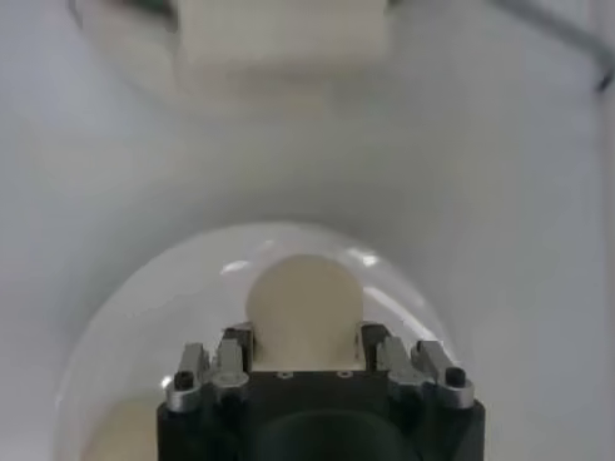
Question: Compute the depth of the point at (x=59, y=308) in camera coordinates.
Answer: 11.5 in.

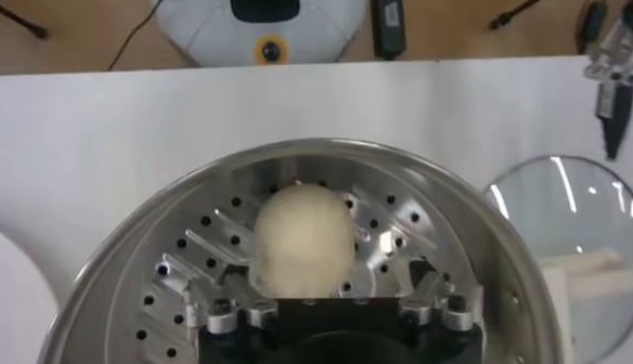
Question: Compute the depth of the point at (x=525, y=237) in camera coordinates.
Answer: 17.8 in.

